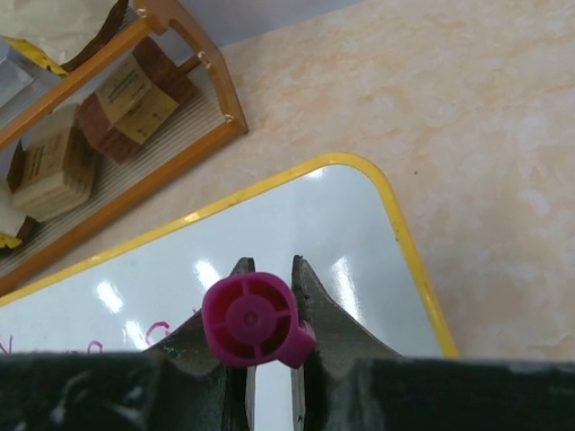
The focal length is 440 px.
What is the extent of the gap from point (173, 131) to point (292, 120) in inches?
6.81

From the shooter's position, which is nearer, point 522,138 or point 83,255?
point 522,138

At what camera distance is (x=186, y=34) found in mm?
519

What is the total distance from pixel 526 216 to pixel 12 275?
63.3 centimetres

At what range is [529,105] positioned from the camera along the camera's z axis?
365 mm

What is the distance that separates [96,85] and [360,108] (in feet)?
1.301

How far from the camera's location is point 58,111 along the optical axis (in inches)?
25.52

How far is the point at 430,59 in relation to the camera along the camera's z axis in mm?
439

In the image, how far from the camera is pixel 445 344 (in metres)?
0.193

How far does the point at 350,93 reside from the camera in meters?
0.474

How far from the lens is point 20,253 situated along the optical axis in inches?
25.02

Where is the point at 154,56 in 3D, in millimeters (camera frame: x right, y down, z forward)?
(-171, -204, 564)

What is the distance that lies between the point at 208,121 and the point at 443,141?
290mm

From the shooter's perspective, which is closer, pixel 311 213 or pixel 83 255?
pixel 311 213

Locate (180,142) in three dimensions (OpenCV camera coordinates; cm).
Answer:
(-13.6, -9.3, 56.1)

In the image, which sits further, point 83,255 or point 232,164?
point 83,255

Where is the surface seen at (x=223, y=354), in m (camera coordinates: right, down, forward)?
(-0.010, 0.023, 0.072)

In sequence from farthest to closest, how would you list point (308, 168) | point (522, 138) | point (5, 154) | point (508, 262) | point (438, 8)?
point (5, 154) → point (438, 8) → point (522, 138) → point (508, 262) → point (308, 168)

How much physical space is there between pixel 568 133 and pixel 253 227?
0.272m

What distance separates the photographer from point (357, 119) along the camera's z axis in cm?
45.2

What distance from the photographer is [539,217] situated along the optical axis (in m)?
0.322

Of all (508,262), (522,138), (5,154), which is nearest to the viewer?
(508,262)

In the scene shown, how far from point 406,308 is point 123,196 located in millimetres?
448
